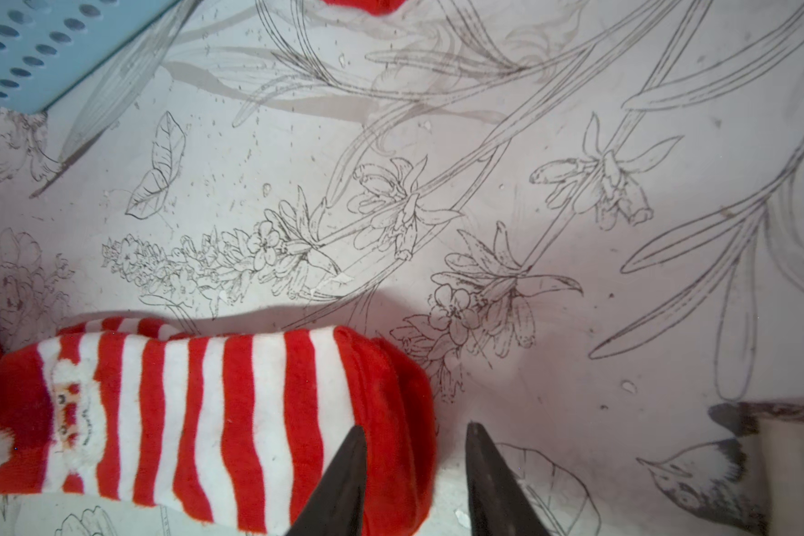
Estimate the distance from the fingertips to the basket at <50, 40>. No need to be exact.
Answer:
0.30 metres, roughly.
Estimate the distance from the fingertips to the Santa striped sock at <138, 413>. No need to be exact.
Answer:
0.15 metres, roughly.
